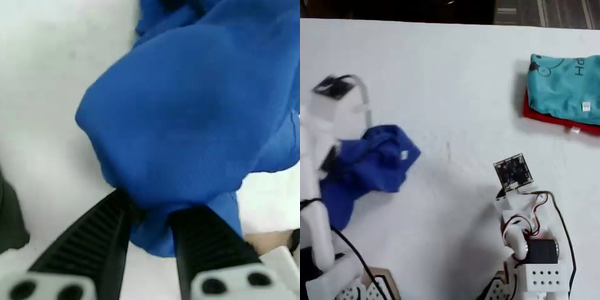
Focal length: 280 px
From where this photo was taken, how far away is point column 0, row 118? Round it.
=> 9 inches
how far point column 20, row 209 from point column 39, row 19
Round it.
=> 6 inches
distance camera point column 249, row 272
Round it.
=> 3 inches
